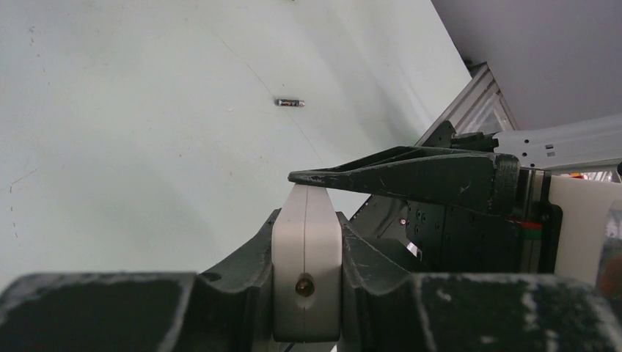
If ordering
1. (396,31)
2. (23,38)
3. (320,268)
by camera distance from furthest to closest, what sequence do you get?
(396,31)
(23,38)
(320,268)

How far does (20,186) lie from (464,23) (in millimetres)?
813

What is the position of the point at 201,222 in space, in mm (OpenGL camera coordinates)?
(-143, -59, -402)

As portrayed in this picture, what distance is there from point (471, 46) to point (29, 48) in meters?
0.78

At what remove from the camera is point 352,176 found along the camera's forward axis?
0.539ft

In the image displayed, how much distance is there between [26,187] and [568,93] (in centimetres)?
90.2

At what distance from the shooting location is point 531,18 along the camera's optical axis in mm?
606

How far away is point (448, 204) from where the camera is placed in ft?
0.42

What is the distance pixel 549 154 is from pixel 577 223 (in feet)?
1.23

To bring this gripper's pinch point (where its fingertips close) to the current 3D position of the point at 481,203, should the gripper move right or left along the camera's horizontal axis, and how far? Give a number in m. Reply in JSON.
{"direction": "right", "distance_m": 0.063}

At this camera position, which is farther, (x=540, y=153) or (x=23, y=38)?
(x=540, y=153)

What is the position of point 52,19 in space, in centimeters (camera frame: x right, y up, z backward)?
(-28.4, 17.1, -34.0)

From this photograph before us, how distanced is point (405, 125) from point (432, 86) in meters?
0.12

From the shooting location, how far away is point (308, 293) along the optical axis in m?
0.08

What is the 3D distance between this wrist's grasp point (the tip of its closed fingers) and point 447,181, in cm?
6.2

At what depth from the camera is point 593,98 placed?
62.2 centimetres

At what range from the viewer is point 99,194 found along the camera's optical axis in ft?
1.15

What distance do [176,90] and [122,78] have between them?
0.06 metres

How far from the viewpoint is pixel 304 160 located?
18.92 inches

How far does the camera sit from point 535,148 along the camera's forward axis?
16.53 inches

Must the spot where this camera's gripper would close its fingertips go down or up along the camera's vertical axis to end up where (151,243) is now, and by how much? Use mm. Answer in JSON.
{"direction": "down", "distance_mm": 61}

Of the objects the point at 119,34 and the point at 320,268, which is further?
the point at 119,34

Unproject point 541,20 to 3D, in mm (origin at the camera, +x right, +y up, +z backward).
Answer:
(436, 297, -597)

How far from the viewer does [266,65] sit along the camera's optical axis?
1.509 ft

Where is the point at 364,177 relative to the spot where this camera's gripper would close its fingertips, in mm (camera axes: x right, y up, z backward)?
(27, 18, -11)

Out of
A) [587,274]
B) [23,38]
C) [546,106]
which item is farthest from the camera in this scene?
[546,106]

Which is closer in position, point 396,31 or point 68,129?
point 68,129
